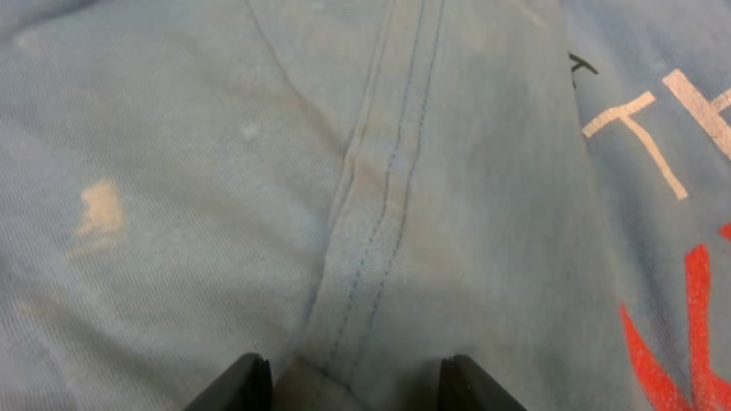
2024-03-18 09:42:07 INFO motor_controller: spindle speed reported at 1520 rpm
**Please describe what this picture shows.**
The picture shows a close view of faded blue-grey fabric with a stitched seam, printed lettering and a red design on the right, and two dark gripper tips at the bottom edge.

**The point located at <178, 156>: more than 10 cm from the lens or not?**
yes

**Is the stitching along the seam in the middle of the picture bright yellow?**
No, the stitching along the seam is dark.

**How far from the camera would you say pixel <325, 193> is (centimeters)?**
It's 12.9 cm away.

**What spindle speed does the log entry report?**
1520 rpm.

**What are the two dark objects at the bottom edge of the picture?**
The tips of a gripper.

